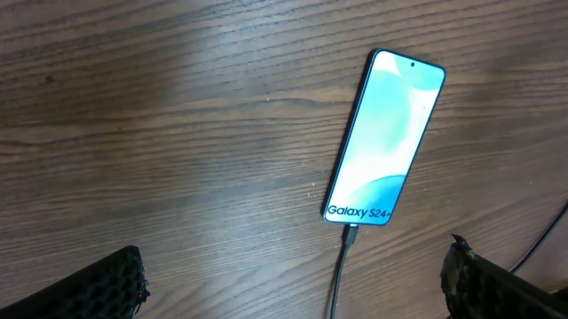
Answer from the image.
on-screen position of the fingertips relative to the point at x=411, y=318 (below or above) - Above.
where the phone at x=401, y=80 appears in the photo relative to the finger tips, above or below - Above.
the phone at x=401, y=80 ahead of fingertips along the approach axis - 17.2 centimetres.
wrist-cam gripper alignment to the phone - 9.7 centimetres right, then 2.7 centimetres up.
